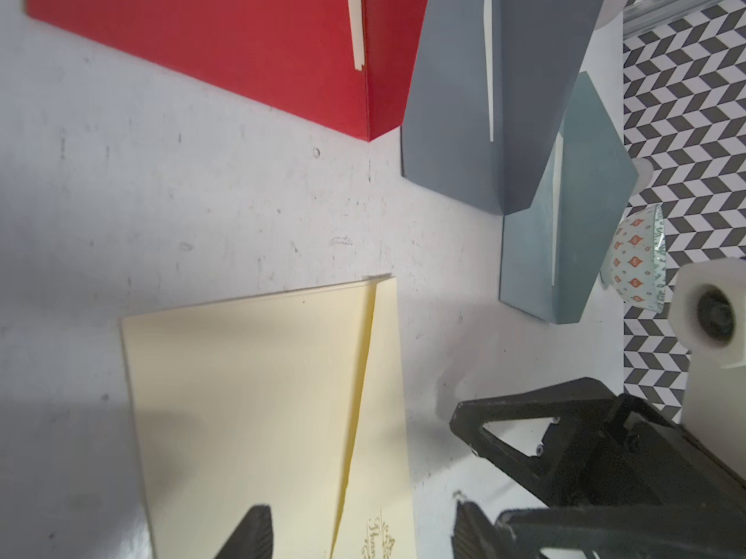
1. In end-effector terms, how much left/right and up/down until the tool tip points at the cream envelope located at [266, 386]? Reply in plain English.
Move the gripper 0.026 m to the left and 0.003 m up.
2. How far does the hand need to go straight ahead to be even with the cream envelope? Reply in plain English.
About 0.041 m.
